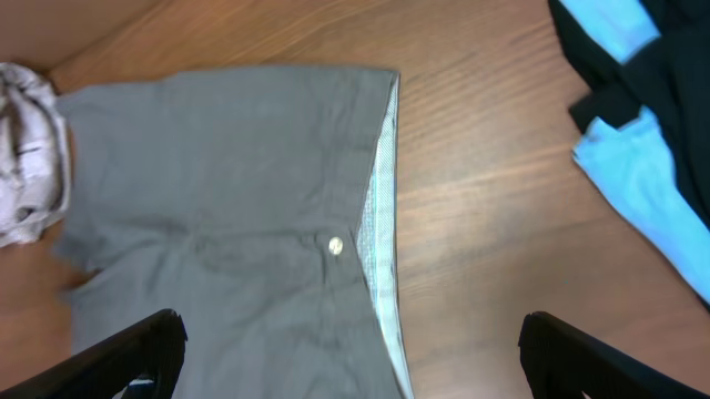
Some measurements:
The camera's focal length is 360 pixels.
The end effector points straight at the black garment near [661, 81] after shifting 0.24 meters right and 0.04 meters up.
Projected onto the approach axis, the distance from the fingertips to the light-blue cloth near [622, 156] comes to 0.22 meters.
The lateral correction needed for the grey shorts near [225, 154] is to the left.
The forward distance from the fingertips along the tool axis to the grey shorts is 0.38 meters.
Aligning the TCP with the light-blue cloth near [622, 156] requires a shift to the right.
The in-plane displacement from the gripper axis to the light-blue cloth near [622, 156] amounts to 0.23 meters right and 0.02 meters down.
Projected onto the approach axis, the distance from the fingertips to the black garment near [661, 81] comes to 0.23 meters.
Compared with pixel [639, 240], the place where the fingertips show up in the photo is lower.
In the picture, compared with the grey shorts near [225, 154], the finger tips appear lower.
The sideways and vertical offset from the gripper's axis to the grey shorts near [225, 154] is 0.17 meters left and 0.07 meters down.
